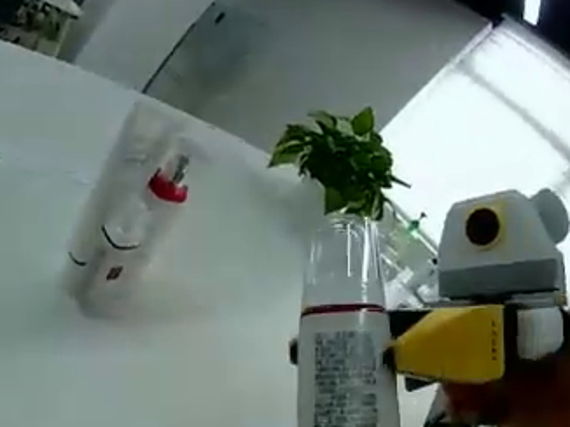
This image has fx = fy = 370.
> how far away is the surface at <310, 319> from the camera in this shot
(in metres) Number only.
0.111
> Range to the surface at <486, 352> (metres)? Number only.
0.097
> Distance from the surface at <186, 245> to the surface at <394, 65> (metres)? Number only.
2.456
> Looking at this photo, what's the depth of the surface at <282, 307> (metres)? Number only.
0.569
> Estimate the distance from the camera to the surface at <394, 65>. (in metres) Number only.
2.495
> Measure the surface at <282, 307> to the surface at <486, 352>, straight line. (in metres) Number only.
0.488
